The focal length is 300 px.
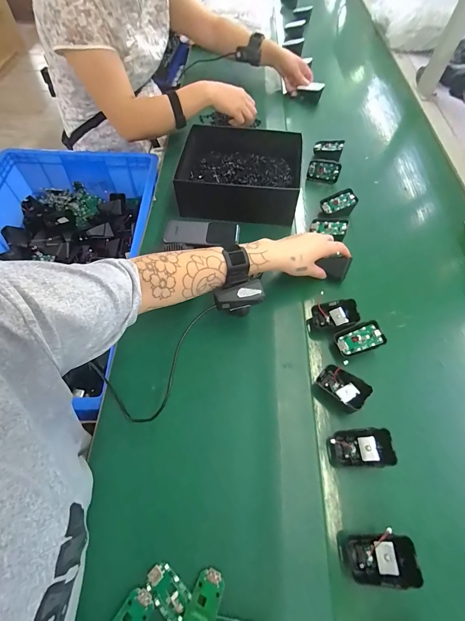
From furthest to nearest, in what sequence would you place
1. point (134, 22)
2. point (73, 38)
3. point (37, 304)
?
1. point (134, 22)
2. point (73, 38)
3. point (37, 304)

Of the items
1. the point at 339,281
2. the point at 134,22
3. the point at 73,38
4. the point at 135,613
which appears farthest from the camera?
the point at 134,22

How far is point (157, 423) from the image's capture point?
0.414 meters

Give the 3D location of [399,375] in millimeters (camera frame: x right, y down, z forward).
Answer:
(268, 104, 480)

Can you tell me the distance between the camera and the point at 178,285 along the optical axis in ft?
1.285

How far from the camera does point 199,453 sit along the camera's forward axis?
15.75 inches

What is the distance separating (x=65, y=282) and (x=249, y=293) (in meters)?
0.234

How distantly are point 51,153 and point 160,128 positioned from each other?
0.998 feet

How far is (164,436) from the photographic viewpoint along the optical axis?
0.407m

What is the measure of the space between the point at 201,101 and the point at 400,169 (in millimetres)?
492

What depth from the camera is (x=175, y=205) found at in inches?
24.11

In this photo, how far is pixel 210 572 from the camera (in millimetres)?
329

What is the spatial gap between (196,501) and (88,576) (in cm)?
12.9

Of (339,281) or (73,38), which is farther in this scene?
(73,38)

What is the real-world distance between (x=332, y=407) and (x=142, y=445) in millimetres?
270

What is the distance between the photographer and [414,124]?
0.765m

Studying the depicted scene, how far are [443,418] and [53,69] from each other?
3.616 ft

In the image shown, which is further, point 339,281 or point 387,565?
point 339,281

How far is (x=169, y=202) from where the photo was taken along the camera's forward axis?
24.39 inches

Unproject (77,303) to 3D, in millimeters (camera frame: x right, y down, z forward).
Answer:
(-137, -7, 265)

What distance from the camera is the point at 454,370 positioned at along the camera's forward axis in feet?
1.522

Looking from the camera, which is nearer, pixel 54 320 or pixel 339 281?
pixel 54 320

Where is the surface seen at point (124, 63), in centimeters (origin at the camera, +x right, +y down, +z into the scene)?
(-25.9, -59.5, 72.0)
